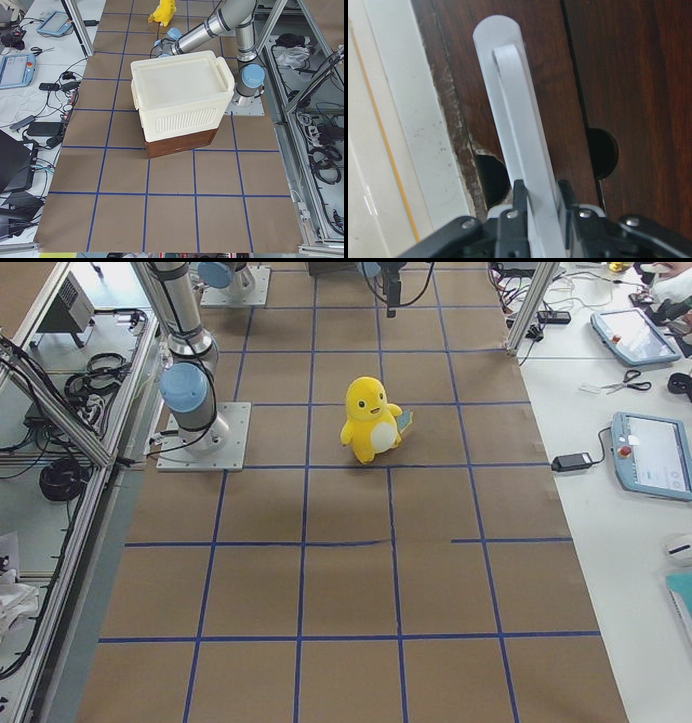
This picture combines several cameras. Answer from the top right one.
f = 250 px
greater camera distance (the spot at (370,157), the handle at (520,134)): spot at (370,157)
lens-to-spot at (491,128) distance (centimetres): 17
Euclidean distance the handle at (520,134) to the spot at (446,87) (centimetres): 6
